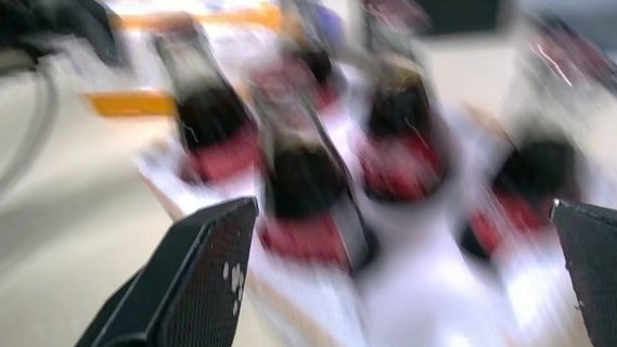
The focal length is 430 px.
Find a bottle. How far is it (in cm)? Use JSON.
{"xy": [218, 132], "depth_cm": 25.6}
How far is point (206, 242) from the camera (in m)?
0.072
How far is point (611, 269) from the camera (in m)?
0.078
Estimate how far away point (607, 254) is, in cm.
7.9
